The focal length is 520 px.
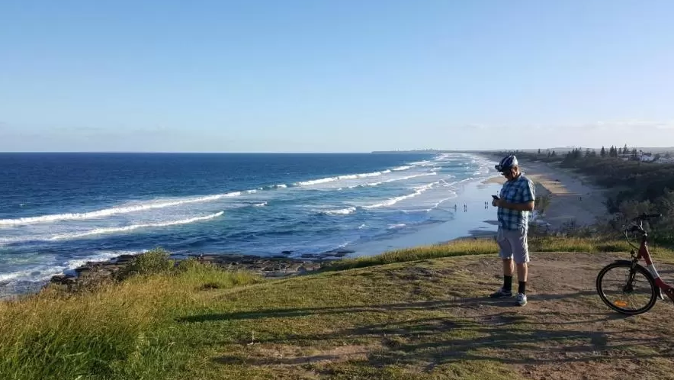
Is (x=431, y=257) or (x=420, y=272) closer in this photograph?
(x=420, y=272)

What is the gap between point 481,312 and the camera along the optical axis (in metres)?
6.33

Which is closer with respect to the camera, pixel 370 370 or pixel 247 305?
pixel 370 370

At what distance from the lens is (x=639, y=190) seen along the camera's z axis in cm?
3845

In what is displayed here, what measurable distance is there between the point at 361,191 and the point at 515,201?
2092 inches

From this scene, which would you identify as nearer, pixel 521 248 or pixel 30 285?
pixel 521 248

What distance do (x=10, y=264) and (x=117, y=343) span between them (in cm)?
2127

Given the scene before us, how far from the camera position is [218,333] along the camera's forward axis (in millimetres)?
5513

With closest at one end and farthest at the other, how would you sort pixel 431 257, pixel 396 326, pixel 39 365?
pixel 39 365 < pixel 396 326 < pixel 431 257

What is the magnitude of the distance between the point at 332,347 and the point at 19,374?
2.70 m

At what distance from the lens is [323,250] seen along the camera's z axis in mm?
25941

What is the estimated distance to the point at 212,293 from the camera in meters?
8.52

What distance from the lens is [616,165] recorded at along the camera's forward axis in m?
68.7

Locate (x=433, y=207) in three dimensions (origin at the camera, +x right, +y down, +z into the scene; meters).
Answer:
(7.77, 1.47, 42.35)

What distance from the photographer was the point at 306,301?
7057 mm

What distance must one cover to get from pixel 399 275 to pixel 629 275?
3.46m

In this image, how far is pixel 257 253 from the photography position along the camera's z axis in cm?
2549

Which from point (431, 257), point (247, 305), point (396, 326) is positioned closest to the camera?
point (396, 326)

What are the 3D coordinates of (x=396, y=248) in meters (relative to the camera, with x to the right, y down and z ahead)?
(2.83, 2.78, 24.81)

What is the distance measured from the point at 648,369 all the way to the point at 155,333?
15.2 ft

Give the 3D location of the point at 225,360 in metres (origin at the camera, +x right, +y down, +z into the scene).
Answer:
(-1.03, 1.57, 4.75)

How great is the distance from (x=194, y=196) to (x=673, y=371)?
176 feet

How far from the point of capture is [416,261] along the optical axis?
35.1 ft
